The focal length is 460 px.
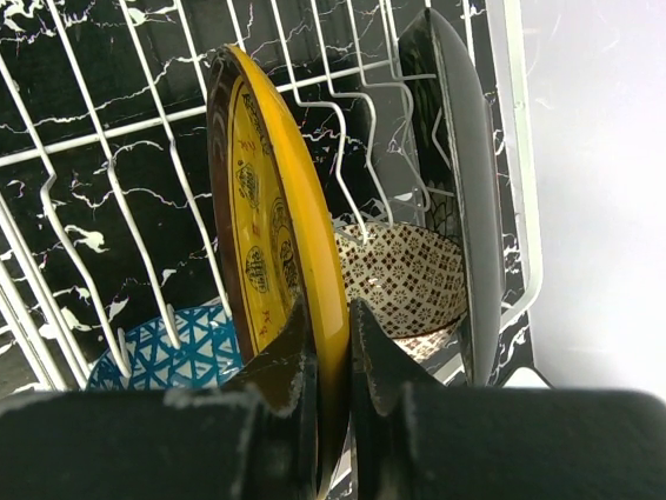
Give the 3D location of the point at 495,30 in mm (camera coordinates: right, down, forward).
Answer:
(163, -220, 452)

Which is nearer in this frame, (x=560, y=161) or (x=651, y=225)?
(x=651, y=225)

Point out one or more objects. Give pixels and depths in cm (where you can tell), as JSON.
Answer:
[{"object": "square dark floral plate", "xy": [466, 158], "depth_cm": 20.4}, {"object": "blue patterned bowl", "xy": [178, 352], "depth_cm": 25.5}, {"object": "yellow patterned plate", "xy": [267, 217], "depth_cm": 19.4}, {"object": "brown-mesh bowl", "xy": [406, 277]}]

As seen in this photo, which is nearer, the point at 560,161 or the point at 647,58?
the point at 647,58

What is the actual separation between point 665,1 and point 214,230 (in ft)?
1.248

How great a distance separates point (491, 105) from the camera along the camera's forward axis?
474 mm

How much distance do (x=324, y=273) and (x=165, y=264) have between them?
0.201 meters

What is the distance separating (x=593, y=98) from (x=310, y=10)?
276 mm

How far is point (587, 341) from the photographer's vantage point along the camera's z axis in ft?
1.788

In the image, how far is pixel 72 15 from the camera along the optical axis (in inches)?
9.11

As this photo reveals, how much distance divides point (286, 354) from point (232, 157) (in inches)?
5.31

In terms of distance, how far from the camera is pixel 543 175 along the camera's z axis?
0.491m

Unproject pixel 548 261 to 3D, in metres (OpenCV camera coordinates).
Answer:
(0.254, 0.014, 0.536)

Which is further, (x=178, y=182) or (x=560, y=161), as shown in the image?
(x=560, y=161)

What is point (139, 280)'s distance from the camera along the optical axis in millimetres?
272

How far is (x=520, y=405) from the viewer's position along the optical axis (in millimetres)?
33

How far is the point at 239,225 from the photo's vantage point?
22.1 cm

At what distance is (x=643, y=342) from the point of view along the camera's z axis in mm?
490
